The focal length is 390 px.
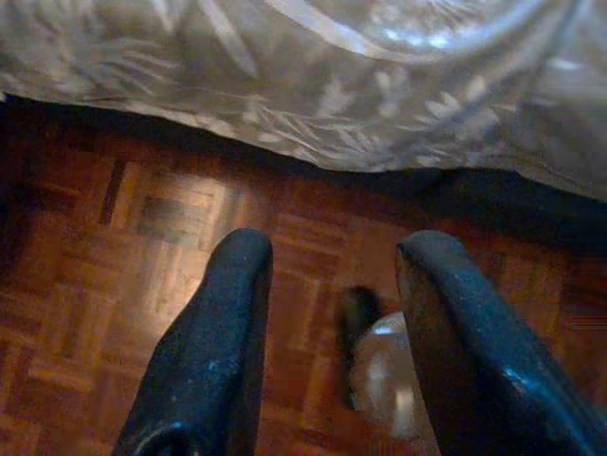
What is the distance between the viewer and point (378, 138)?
0.38 metres

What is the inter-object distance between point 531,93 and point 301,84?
7.23 inches

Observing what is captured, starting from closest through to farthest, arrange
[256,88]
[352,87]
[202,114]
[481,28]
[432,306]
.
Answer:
[432,306], [481,28], [352,87], [256,88], [202,114]

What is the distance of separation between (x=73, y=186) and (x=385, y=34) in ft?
2.14

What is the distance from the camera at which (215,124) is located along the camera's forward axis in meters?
0.46

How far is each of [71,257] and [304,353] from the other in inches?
18.05

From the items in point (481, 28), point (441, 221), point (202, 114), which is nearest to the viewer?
point (481, 28)

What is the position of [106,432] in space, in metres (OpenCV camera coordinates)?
(-0.345, 0.361, 0.672)

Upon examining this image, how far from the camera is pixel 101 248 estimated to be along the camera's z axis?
2.273 feet

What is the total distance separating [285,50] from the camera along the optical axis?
0.981ft

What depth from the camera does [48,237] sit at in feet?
2.31

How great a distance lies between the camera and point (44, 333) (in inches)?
27.24

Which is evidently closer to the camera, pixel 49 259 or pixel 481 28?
pixel 481 28

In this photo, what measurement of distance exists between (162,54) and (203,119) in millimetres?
125

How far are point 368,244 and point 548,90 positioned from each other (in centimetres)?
41.2

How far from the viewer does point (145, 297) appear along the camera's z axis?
2.232 feet

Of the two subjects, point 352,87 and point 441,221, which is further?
point 441,221

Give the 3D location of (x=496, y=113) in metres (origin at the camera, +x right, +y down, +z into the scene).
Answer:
(0.163, -0.096, 0.316)

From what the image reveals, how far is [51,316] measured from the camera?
69.3 centimetres

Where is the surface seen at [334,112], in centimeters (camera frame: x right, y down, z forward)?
(3.0, -10.8, 35.5)

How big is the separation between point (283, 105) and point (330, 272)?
36.4 centimetres

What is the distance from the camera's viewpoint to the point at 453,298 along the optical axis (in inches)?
2.80

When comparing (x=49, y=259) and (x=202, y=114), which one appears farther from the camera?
(x=49, y=259)
